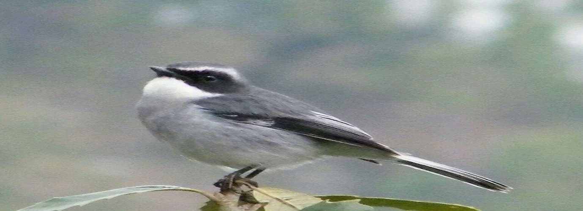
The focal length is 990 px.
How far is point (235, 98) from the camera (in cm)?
39.1
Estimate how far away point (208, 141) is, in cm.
36.5
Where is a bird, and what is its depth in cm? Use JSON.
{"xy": [258, 126], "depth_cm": 38.3}
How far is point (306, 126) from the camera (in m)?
0.374
